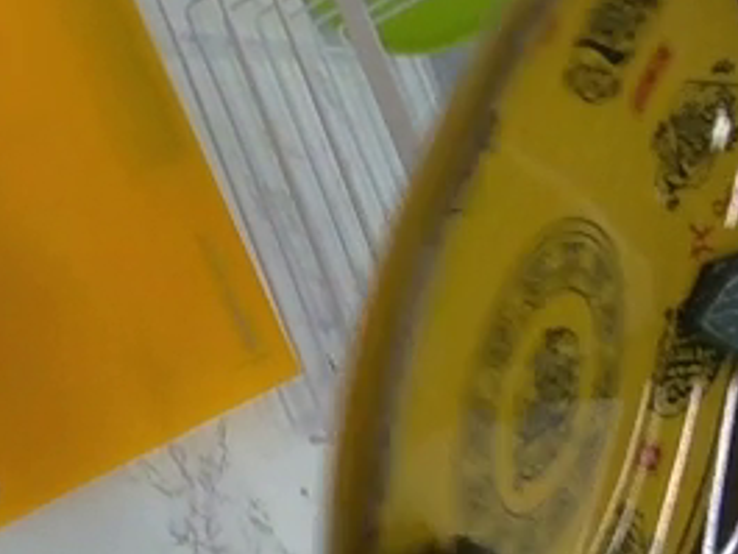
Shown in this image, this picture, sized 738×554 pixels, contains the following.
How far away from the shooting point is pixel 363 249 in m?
0.620

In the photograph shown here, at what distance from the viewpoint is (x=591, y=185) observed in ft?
0.558

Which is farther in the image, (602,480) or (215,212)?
(215,212)

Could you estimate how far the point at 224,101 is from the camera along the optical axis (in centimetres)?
55.1

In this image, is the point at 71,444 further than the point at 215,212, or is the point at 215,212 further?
the point at 215,212

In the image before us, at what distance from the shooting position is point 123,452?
394 mm

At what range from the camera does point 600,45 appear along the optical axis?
0.522ft

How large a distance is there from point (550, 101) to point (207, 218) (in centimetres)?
33.1

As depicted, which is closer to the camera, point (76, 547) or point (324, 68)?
point (76, 547)

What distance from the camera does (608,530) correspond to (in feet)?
0.665

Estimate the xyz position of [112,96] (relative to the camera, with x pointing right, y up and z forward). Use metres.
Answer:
(-0.106, 0.074, 0.452)

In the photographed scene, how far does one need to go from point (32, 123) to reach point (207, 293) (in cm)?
9.8

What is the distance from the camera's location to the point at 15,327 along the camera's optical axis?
0.373 m

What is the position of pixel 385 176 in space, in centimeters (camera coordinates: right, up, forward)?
(0.8, 5.8, 67.9)

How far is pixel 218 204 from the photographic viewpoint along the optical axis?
479mm

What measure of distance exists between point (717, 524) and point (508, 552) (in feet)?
0.236

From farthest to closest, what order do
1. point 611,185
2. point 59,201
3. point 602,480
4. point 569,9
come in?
point 59,201 → point 602,480 → point 611,185 → point 569,9

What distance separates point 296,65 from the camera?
0.632 m

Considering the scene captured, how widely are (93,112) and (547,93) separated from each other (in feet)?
1.057

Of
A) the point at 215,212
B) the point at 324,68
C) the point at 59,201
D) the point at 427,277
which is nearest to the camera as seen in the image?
the point at 427,277

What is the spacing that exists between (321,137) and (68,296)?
25.9 cm

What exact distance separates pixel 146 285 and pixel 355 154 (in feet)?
0.808

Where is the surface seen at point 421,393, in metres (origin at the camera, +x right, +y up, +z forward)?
(0.006, -0.014, 0.130)
